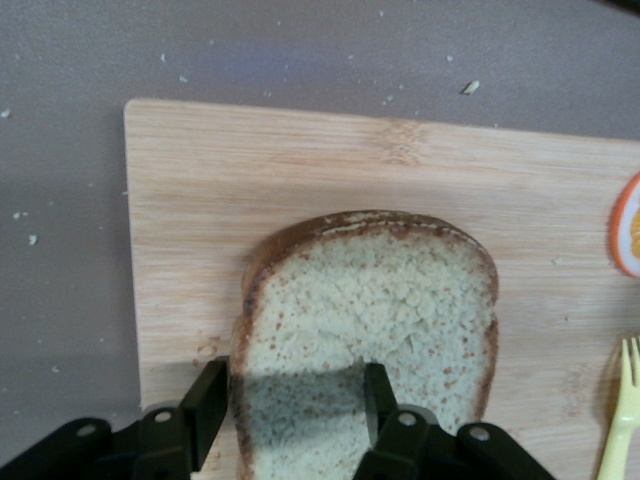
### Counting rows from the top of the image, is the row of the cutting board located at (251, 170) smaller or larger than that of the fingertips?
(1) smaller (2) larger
1

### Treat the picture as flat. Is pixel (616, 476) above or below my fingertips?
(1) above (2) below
2

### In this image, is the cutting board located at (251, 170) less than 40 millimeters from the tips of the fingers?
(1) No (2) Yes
1

